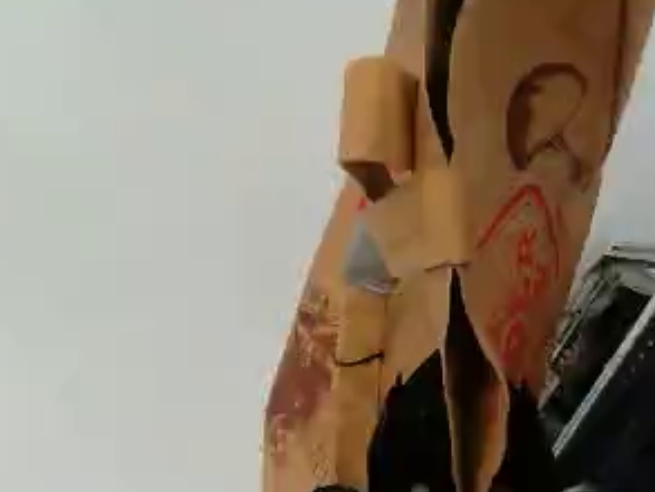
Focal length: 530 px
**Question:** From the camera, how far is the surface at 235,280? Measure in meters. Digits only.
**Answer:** 0.825

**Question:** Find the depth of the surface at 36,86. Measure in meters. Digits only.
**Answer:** 0.878

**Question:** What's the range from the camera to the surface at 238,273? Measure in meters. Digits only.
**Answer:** 0.824

